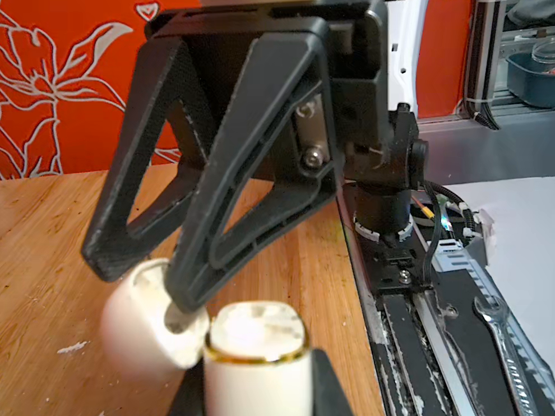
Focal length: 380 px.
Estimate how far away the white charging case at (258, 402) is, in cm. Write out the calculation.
Real size ~ 2.0 cm
Edge pixels: (206, 404), (312, 401)
Apparent size = sqrt((312 - 206)**2 + (404 - 401)**2) = 106 px
Distance = focal length * real size / apparent size = 380 * 2.0 / 106 = 7.2 cm
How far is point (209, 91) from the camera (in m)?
0.154
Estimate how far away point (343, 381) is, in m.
0.314
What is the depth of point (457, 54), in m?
0.680
